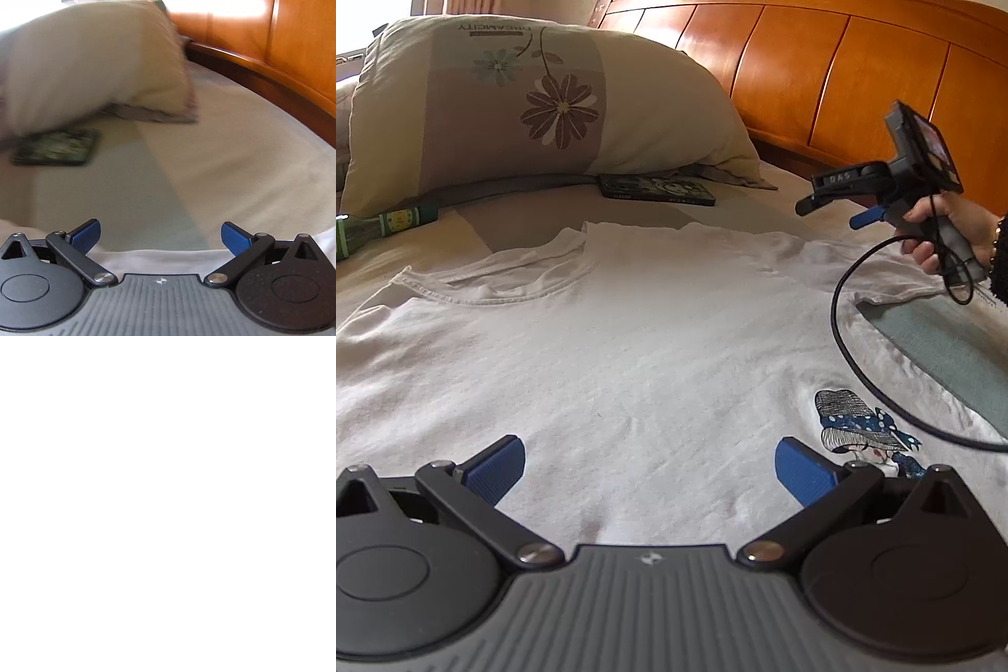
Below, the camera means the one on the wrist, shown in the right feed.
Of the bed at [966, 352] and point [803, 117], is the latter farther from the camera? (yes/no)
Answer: yes
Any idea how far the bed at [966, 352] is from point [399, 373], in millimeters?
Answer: Best guess: 509 mm.
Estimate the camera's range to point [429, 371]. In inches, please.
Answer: Around 8.0 in.
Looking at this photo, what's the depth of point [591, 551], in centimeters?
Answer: Around 6.0 cm.
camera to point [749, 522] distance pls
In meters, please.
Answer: Maybe 0.165 m.
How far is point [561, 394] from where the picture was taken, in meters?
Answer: The camera is 0.211 m from point [561, 394].
